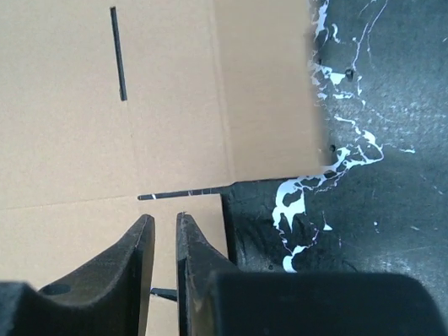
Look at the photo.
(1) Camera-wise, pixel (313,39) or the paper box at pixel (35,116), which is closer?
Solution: Pixel (313,39)
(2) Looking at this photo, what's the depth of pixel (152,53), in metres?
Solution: Roughly 0.219 m
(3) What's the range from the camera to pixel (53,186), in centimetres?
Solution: Roughly 24.6 cm
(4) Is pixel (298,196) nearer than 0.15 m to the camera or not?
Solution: Nope
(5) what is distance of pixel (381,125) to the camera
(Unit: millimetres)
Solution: Roughly 183 mm
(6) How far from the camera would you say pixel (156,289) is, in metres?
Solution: Roughly 0.222 m
